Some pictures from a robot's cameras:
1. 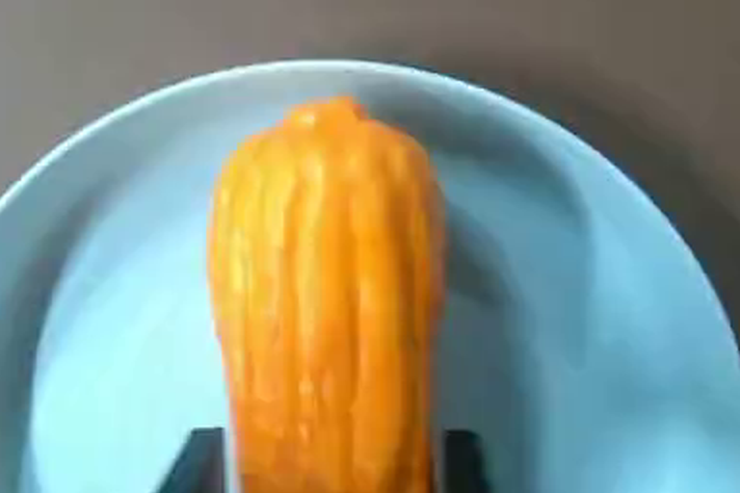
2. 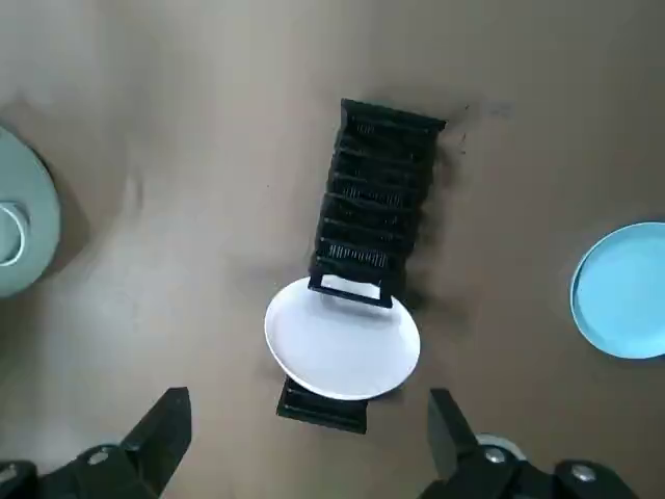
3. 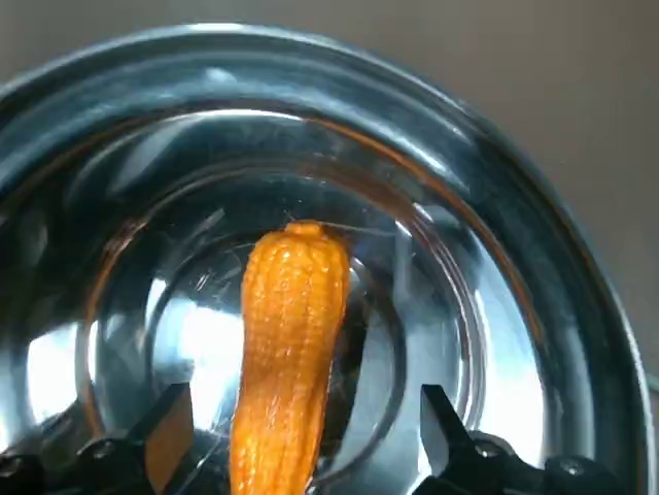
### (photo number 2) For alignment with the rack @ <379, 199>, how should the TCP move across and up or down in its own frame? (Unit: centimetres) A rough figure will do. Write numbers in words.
right: six centimetres; up: eight centimetres

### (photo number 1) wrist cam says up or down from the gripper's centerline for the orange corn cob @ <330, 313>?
up

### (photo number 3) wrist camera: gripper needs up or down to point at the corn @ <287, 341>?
up

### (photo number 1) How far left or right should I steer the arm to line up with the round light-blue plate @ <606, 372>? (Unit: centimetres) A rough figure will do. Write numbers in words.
right: six centimetres

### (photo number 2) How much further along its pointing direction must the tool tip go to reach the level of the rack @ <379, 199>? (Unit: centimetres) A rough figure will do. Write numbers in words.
thirty-five centimetres

